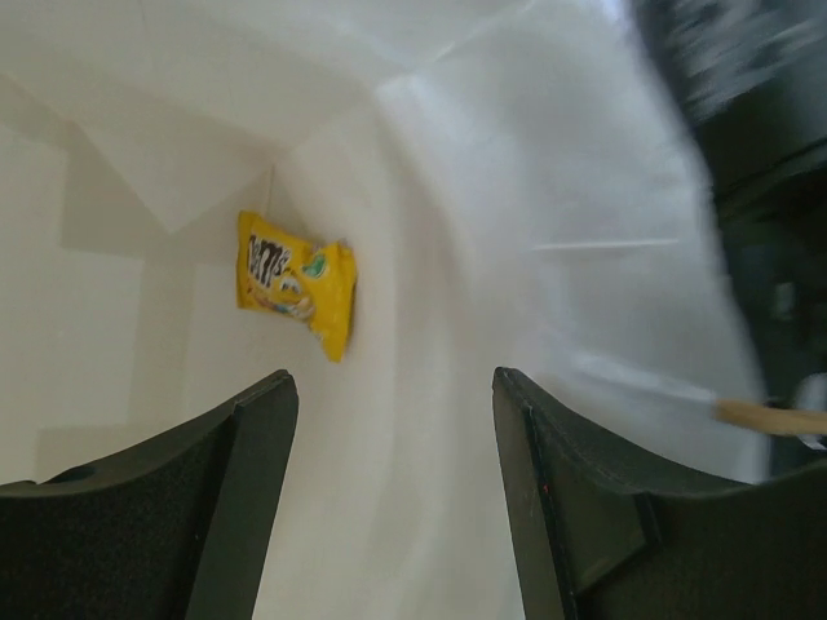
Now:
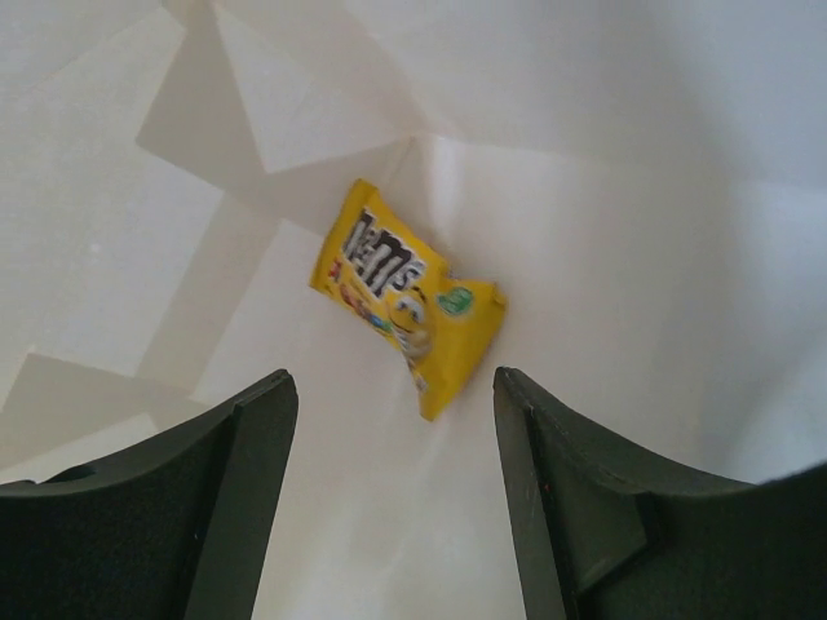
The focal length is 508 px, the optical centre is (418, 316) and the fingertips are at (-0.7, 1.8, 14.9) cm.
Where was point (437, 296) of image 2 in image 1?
[301, 267]
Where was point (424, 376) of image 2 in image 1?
[317, 329]
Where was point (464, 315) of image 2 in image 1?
[324, 273]
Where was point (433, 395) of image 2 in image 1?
[330, 340]
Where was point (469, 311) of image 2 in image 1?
[326, 269]
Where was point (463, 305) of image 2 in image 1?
[320, 266]
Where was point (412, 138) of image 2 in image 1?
[273, 165]
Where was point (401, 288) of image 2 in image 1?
[279, 273]
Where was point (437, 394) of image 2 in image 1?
[332, 338]
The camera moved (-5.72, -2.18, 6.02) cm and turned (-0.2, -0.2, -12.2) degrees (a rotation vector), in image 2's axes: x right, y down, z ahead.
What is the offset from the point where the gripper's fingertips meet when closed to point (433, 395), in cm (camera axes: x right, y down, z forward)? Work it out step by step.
Match in image 1: (330, 340)
Lens distortion: small
With the camera's turn undone = (330, 340) rotated by (0.2, 0.2, 12.2) degrees = (329, 319)
Parallax in x = 329 - 433 = -104 px
Pixels from centre = 329 - 418 = -89 px
Depth = (focal length · move right - pixels from centre · move ahead) / parallax = (508 · (-5.72) - (-89) · 6.02) / (-104) = (-2905.76 - (-535.78)) / (-104) = -2369.98 / (-104) = 22.8 cm
Right of the camera = (x - centre x) · depth / focal length = (433 - 418) · 22.8 / 508 = 0.7 cm
Down from the camera = (y - centre y) · depth / focal length = (395 - 316) · 22.8 / 508 = 3.5 cm
From the fingertips = (right, down, depth) - fingertips = (0.7, 3.5, 22.8) - (-0.7, 1.8, 14.9) = (1.4, 1.7, 7.9) cm
Between the fingers? no
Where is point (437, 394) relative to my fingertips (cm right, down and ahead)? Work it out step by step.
Match in image 1: (332, 338)
Lens distortion: small
With the camera's turn undone = (332, 338) rotated by (0.2, 0.2, 12.2) degrees = (331, 318)
Parallax in x = 331 - 437 = -106 px
Pixels from centre = 331 - 418 = -87 px
Depth = (focal length · move right - pixels from centre · move ahead) / parallax = (508 · (-5.72) - (-87) · 6.02) / (-106) = (-2905.76 - (-523.74)) / (-106) = -2382.02 / (-106) = 22.5 cm
Right of the camera = (x - centre x) · depth / focal length = (437 - 418) · 22.5 / 508 = 0.8 cm
Down from the camera = (y - centre y) · depth / focal length = (394 - 316) · 22.5 / 508 = 3.5 cm
From the fingertips = (right, down, depth) - fingertips = (0.8, 3.5, 22.5) - (-0.7, 1.8, 14.9) = (1.5, 1.7, 7.6) cm
Between the fingers? no
